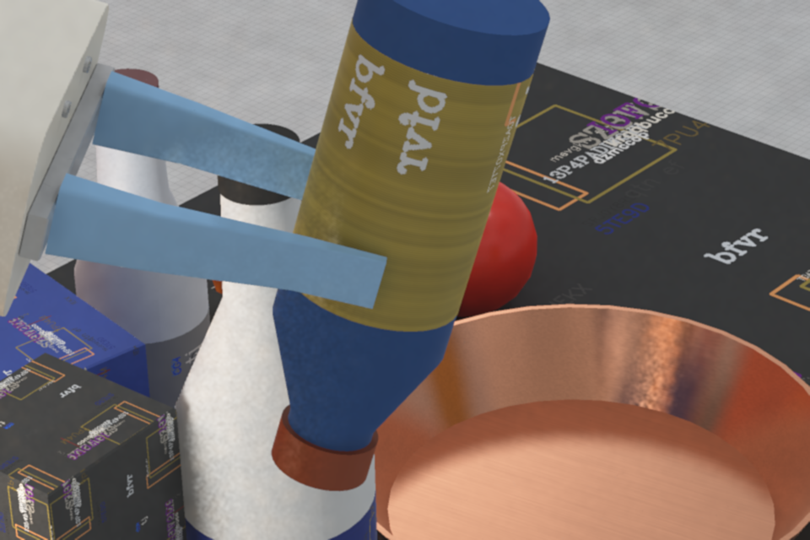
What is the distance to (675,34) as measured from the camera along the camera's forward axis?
303.9cm

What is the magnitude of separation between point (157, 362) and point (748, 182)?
48.5 centimetres

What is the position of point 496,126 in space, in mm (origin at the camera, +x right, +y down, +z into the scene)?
(25, -39, 656)

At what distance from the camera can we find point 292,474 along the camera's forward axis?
28.08 inches

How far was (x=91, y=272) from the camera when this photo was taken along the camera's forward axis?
1079 millimetres

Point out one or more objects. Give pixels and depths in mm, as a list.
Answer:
- bottle (402, 206): 658 mm

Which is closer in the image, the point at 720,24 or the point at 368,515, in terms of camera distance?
the point at 368,515

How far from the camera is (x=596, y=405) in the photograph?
123.4 cm

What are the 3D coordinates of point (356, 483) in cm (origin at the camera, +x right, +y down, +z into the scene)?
(-1.4, 6.4, 71.8)

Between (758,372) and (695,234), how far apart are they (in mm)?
207

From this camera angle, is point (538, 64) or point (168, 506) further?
point (538, 64)

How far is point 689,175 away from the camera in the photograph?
4.770ft

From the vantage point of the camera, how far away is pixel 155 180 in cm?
106.5

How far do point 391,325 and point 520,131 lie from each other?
2.760 feet

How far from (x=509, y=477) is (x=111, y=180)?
25.9cm

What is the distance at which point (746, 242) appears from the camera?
1.383 meters

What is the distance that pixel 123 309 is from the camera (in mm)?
1076

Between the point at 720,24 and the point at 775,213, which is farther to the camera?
the point at 720,24
